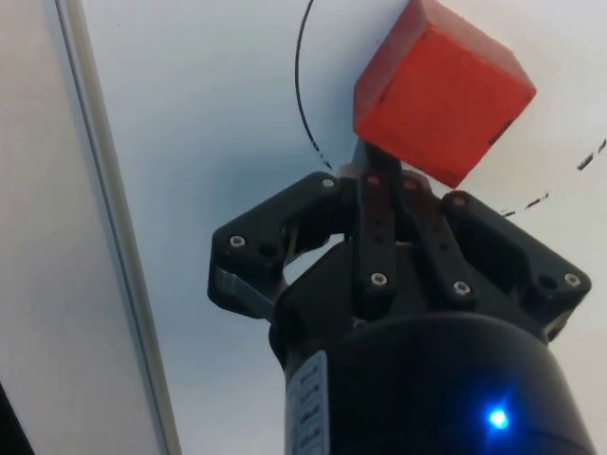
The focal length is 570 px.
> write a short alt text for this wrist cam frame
A black robot gripper at a red cube, over a white surface with dark curved and dashed marks.
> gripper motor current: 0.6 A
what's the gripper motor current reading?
The gripper motor current is 0.6 A.
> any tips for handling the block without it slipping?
Grip it squarely on two opposite flat faces with moderate force, and move it slowly.
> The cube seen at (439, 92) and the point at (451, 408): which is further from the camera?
The cube seen at (439, 92).
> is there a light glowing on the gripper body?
Yes, there's a bright blue light on it.
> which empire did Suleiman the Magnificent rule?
The Ottoman Empire
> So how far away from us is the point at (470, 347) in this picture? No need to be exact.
12 centimeters.
